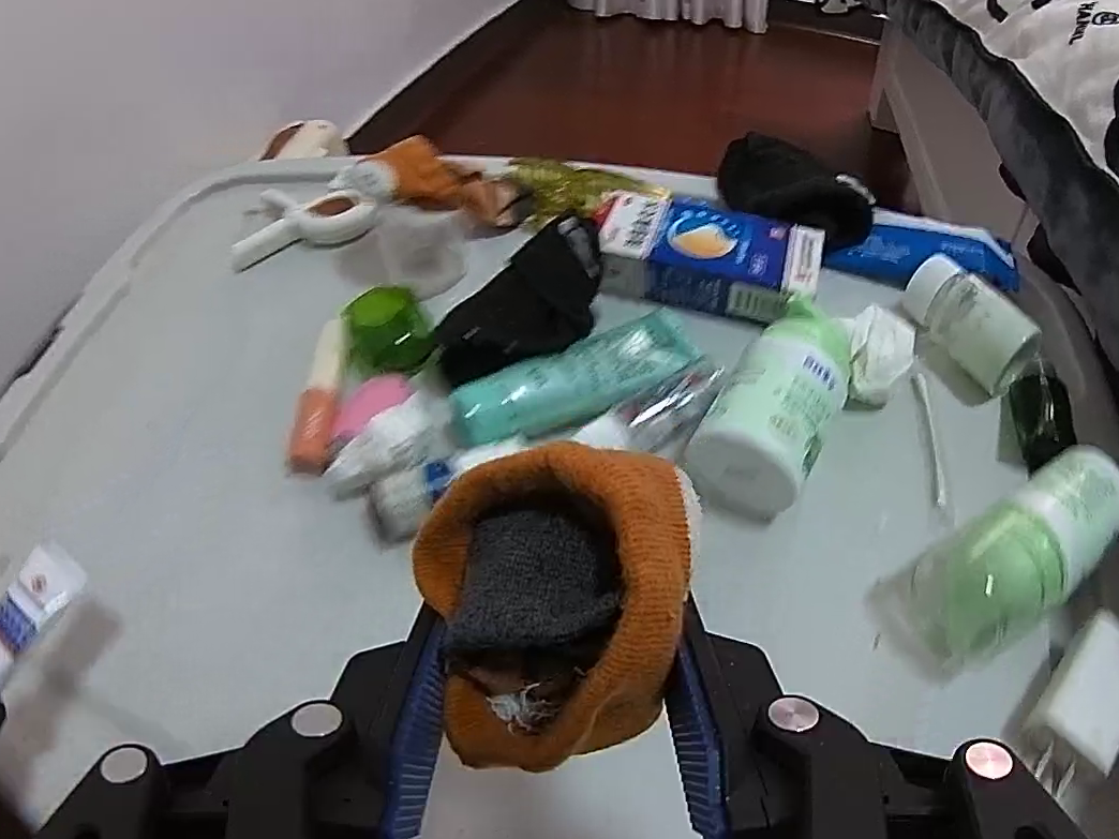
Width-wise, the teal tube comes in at 0.029m.
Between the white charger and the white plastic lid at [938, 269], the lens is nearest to the white charger.
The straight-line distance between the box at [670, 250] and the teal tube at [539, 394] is 0.103m.
